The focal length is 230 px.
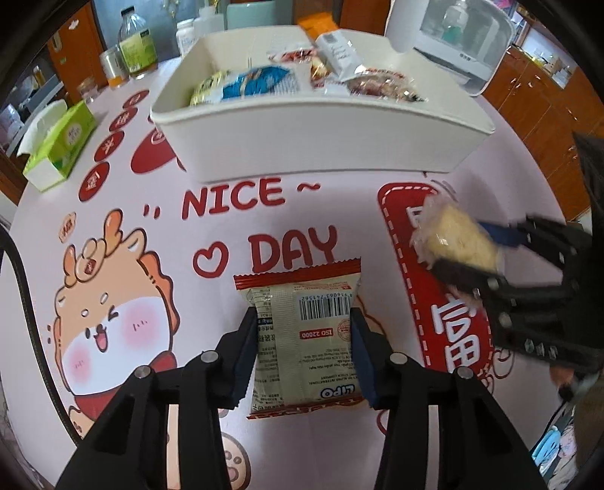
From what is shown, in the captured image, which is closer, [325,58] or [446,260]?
[446,260]

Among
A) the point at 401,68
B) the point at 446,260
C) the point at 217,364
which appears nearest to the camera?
the point at 217,364

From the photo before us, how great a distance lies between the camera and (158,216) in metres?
0.181

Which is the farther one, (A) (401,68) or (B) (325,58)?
(A) (401,68)

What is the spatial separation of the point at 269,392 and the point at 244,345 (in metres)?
0.032

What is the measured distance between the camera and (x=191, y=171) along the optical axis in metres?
0.176

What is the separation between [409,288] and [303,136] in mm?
145

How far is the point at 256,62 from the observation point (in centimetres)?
25.5

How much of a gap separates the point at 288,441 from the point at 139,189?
0.263 meters

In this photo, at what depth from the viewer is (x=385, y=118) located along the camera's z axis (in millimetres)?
143

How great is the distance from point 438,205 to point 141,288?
242 mm

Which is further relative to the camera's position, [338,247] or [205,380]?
[338,247]

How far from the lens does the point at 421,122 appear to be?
14.6 cm

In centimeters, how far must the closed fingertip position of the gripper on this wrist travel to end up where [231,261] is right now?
7.2

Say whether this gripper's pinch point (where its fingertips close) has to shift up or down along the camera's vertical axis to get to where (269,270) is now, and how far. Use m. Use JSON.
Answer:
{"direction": "up", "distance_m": 0.024}

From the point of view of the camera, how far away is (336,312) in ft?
0.361

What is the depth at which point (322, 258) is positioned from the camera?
177mm

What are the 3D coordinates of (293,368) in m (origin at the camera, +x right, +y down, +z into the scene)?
(-0.003, 0.053, 0.099)

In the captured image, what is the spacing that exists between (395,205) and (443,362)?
0.148 metres

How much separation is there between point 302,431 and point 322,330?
0.091 m

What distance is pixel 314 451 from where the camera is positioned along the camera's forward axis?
0.123 meters

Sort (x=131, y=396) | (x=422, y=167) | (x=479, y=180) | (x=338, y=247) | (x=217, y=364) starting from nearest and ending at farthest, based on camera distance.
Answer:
1. (x=131, y=396)
2. (x=217, y=364)
3. (x=338, y=247)
4. (x=422, y=167)
5. (x=479, y=180)

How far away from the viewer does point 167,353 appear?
142 millimetres

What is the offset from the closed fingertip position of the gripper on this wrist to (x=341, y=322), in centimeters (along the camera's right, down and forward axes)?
(2.0, -0.3, -2.2)

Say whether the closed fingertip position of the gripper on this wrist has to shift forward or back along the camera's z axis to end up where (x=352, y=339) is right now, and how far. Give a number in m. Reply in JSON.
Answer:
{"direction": "back", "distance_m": 0.030}

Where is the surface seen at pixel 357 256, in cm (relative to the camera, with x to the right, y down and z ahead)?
(4.5, 0.1, 17.9)

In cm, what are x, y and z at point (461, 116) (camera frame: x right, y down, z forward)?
(19.0, -16.4, 18.6)
